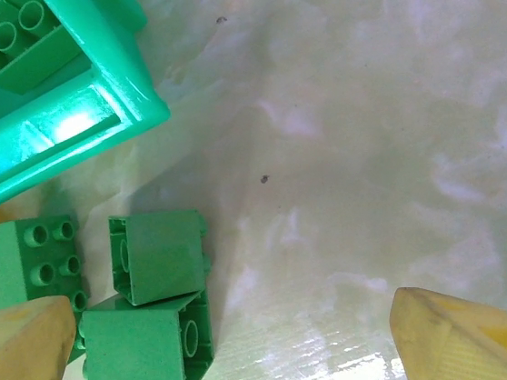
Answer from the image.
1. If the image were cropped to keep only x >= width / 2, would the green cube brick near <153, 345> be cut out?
yes
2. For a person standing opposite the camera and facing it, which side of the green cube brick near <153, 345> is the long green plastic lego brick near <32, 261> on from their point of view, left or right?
right
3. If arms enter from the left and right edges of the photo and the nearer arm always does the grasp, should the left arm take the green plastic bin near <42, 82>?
yes
